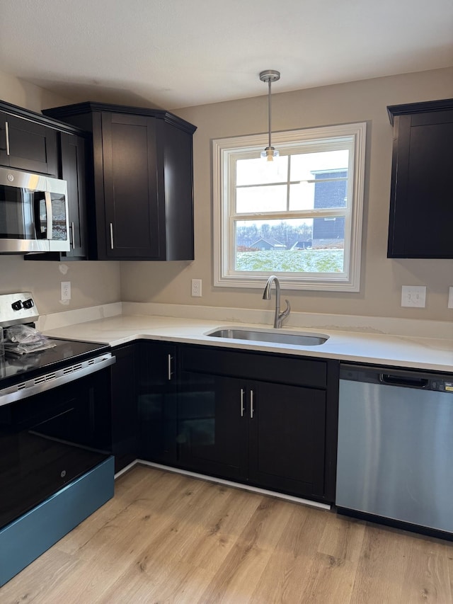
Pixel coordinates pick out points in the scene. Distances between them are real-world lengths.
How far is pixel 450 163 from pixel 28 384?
222cm

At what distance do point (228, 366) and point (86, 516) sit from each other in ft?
3.52

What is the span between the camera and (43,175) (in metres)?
2.26

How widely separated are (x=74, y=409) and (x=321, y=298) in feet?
5.30

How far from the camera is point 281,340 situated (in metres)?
2.72

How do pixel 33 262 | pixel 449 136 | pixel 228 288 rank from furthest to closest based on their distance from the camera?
pixel 228 288 > pixel 33 262 > pixel 449 136

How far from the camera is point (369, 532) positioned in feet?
6.89

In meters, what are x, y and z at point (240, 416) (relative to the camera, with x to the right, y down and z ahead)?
(0.08, 0.65, 2.38)

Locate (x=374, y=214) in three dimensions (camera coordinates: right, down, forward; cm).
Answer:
(89, -53, 253)

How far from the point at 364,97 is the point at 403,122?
0.49 m

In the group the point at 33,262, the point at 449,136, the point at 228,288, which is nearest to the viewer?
the point at 449,136

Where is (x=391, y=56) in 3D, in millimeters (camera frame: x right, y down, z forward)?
(858, -1275, 2174)

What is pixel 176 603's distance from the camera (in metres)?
1.67

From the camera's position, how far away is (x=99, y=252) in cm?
262

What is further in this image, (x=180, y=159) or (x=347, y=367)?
(x=180, y=159)

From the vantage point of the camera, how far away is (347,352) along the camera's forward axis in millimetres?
2105

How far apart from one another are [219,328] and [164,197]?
3.02 ft

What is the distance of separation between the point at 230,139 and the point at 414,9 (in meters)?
1.35

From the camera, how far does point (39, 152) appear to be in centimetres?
224

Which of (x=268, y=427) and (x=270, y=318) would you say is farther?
(x=270, y=318)

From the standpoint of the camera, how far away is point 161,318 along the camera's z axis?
311cm

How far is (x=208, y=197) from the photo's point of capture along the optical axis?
298 cm

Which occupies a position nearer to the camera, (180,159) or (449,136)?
(449,136)
